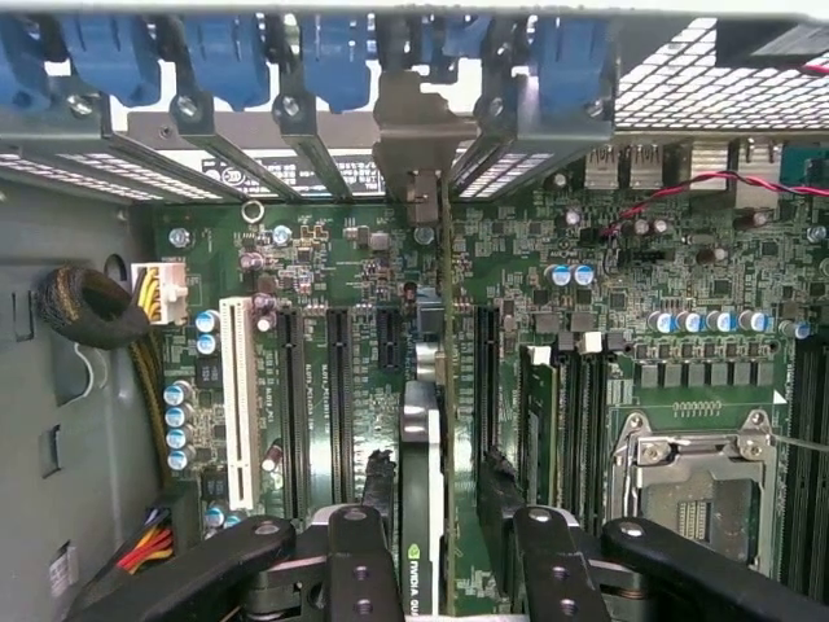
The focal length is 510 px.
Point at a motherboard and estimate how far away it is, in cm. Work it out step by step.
Pixel: (623, 362)
Opposite edges: (167, 418), (795, 385)
Size in the image = sqrt((795 - 167)^2 + (418 - 385)^2) = 629 px
Physical size ≈ 27.1 cm
Distance = focal length * physical size / size in the image = 510 * 27.1 / 629 = 22.0 cm
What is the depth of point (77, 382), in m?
0.167
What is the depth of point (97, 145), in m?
0.105
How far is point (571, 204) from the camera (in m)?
0.212
